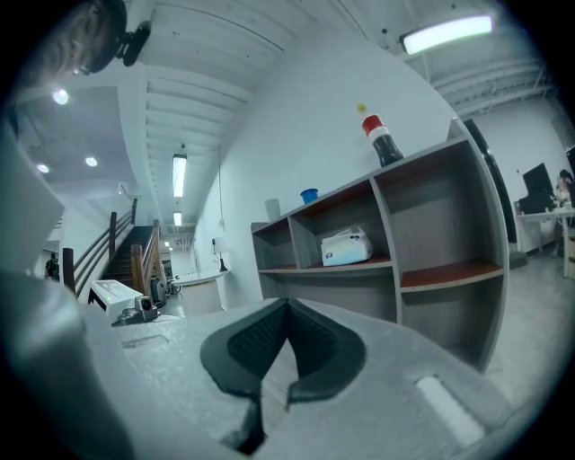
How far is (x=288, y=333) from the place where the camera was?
9.8cm

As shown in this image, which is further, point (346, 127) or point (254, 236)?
point (254, 236)

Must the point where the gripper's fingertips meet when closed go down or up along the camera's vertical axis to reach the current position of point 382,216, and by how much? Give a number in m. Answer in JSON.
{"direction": "up", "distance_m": 0.087}

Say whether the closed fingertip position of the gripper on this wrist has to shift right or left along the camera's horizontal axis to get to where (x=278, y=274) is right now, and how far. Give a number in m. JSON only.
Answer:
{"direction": "left", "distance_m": 0.056}

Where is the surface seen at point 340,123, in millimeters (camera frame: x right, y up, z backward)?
(214, 448, -461)

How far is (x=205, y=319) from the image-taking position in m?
0.064

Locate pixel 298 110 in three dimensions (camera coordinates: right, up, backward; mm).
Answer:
(56, 683, -618)

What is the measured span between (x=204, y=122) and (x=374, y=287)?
2.358m

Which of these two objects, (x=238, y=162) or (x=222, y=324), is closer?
(x=222, y=324)

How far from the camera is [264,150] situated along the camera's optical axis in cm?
87.1

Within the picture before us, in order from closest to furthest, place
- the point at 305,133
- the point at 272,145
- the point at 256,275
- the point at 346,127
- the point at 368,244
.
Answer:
the point at 368,244
the point at 346,127
the point at 305,133
the point at 272,145
the point at 256,275

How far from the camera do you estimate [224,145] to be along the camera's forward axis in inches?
62.92

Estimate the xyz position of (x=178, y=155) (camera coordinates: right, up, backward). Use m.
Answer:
(-1.456, 0.987, -1.360)

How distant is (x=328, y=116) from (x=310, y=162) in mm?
234

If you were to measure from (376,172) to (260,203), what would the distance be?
75.0 cm

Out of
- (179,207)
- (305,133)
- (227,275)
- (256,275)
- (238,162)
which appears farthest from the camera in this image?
(179,207)

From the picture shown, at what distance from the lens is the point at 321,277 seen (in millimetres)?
561

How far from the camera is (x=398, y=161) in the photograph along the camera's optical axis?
23.7 cm

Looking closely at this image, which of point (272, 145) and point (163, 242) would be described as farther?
point (163, 242)

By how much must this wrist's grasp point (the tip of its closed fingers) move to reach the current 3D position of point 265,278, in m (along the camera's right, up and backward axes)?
(-0.122, -0.213, -0.610)

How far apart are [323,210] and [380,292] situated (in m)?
0.362

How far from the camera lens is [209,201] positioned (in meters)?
2.154

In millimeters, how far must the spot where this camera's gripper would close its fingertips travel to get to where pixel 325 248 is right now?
338

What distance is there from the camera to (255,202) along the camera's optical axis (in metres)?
0.965

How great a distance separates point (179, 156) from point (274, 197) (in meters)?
1.663

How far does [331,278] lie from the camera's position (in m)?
0.526

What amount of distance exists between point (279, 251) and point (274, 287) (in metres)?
0.214
